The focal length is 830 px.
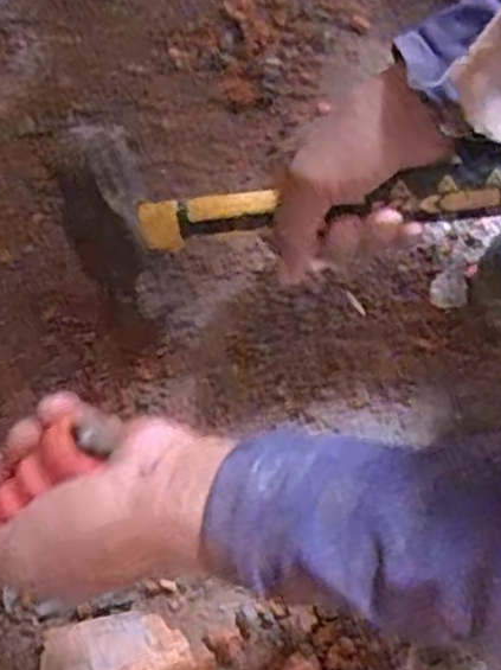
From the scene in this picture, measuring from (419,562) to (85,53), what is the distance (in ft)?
1.561

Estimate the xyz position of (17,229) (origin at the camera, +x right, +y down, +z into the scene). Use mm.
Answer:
(-163, -73, 593)

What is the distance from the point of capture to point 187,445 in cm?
34.6

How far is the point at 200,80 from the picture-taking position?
0.623 m

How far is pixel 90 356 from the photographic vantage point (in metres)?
0.565

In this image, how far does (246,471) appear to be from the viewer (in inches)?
12.92

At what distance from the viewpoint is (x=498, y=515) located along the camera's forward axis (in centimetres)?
29.6

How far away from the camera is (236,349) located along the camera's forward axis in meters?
0.567

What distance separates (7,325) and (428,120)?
307 millimetres

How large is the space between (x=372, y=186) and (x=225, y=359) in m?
0.165

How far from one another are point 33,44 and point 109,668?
1.441 feet

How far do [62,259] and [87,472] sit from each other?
266mm

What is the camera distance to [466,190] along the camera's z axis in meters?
0.467

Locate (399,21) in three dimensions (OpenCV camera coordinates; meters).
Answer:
(0.111, -0.229, 0.637)

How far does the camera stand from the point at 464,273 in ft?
1.876

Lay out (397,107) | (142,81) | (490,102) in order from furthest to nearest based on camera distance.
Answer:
1. (142,81)
2. (397,107)
3. (490,102)

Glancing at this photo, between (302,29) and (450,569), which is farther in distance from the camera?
(302,29)

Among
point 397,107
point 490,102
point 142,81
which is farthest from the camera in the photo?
point 142,81

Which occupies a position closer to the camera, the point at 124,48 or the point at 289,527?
the point at 289,527

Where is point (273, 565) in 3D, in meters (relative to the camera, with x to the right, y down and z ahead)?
(0.009, 0.087, 0.308)

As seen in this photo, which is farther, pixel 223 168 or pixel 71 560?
pixel 223 168

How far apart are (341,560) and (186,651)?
0.237 m

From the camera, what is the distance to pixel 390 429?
1.806 ft
